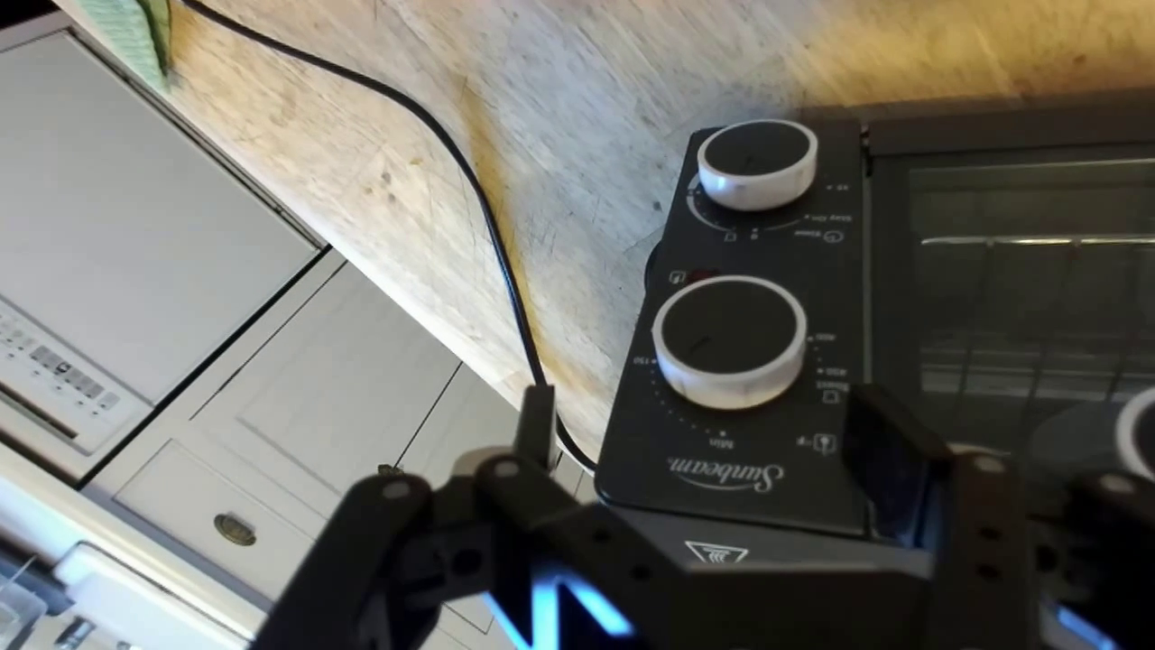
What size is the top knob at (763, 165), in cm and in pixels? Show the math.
Physical size ≈ 4.0 cm
Edges: (698, 165), (815, 165)
Size in the image = 815 − 698 = 117 px
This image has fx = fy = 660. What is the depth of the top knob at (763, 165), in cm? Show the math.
Distance from the camera = focal length × physical size ÷ size in the image = 660 × 4.0 ÷ 117 = 22.6 cm
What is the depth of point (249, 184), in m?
1.401
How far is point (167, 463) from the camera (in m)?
1.106
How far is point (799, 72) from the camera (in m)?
0.287
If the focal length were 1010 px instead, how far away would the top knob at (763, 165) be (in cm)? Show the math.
Distance from the camera = focal length × physical size ÷ size in the image = 1010 × 4.0 ÷ 117 = 34.5 cm
